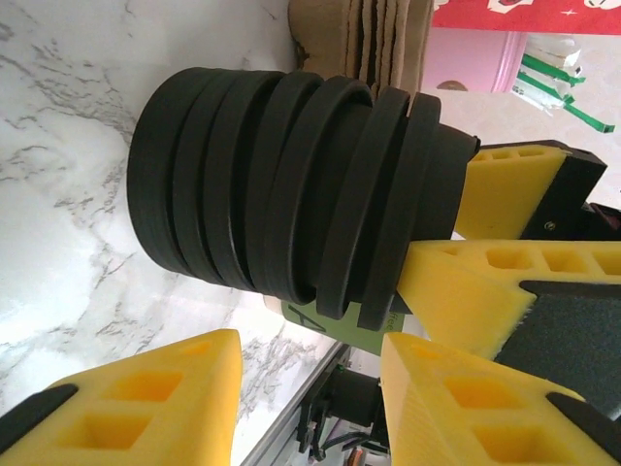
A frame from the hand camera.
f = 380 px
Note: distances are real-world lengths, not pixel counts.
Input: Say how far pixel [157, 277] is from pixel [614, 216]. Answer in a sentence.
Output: The segment joining pixel [157, 277] and pixel [614, 216] has a length of 19.7 cm.
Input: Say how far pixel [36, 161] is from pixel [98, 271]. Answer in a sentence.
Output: The segment joining pixel [36, 161] and pixel [98, 271] has a length of 4.1 cm.
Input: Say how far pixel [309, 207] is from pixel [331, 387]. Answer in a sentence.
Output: The segment joining pixel [309, 207] and pixel [331, 387] has a length of 42.7 cm.
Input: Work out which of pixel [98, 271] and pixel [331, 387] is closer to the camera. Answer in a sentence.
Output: Of pixel [98, 271] and pixel [331, 387], nearest the camera position is pixel [98, 271].
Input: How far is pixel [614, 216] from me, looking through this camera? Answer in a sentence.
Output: From the lens, pixel [614, 216] is about 16.5 cm away.
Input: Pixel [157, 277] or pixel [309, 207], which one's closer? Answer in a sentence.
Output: In the comparison between pixel [309, 207] and pixel [157, 277], the closer to the camera is pixel [309, 207].
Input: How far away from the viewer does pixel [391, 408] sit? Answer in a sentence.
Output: The estimated depth of pixel [391, 408] from the camera is 8.5 cm.
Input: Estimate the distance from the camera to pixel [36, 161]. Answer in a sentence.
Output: The scene depth at pixel [36, 161] is 10.0 cm.
